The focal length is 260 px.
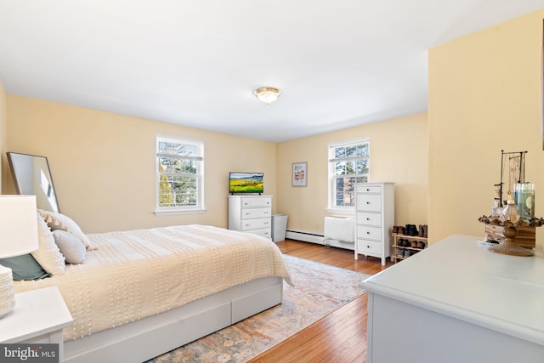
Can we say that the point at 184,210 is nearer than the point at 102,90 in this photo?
No

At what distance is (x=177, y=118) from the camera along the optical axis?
4.24 meters

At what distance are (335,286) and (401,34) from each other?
8.81ft

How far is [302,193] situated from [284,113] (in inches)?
92.5

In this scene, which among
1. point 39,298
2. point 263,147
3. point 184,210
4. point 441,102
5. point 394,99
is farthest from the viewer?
point 263,147

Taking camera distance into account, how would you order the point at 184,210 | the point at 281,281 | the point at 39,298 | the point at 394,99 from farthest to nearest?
the point at 184,210
the point at 394,99
the point at 281,281
the point at 39,298

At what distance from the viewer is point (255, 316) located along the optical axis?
7.83 feet

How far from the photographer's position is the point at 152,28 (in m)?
1.92

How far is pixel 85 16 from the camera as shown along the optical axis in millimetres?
1788

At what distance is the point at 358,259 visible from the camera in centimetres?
432

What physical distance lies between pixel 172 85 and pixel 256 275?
229cm

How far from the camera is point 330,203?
211 inches

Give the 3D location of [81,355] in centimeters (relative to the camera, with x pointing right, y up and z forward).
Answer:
(-113, -103, 151)

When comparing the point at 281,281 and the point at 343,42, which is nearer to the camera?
the point at 343,42

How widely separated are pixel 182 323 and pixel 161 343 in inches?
6.9

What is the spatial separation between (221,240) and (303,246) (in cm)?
321

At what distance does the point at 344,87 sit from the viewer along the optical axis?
2994 mm

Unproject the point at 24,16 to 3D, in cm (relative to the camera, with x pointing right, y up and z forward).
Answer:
(-174, 116, 179)

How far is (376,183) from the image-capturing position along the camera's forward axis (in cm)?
404

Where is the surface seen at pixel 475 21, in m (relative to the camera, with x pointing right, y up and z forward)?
(1.46, 1.14, 1.83)

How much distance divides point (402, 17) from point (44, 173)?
13.9 feet

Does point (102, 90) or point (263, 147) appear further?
point (263, 147)

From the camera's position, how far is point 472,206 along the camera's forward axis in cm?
196
